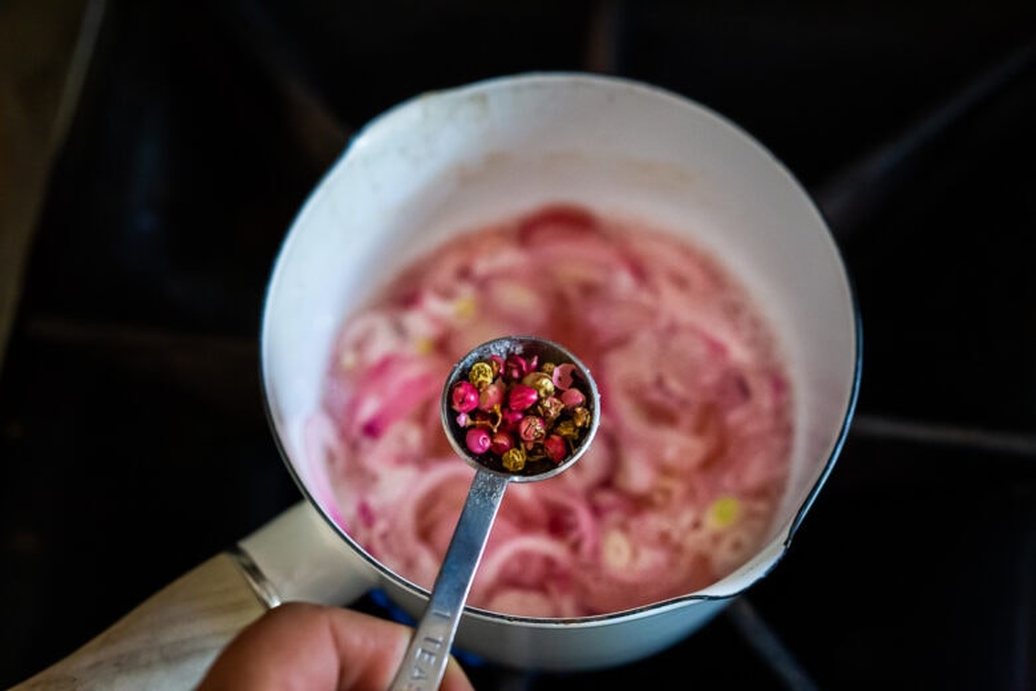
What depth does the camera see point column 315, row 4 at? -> ~43.8 centimeters
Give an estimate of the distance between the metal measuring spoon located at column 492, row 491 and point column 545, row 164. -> ~13.1 centimeters
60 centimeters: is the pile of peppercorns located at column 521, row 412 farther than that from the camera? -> no
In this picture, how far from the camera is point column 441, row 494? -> ~35.2 centimeters
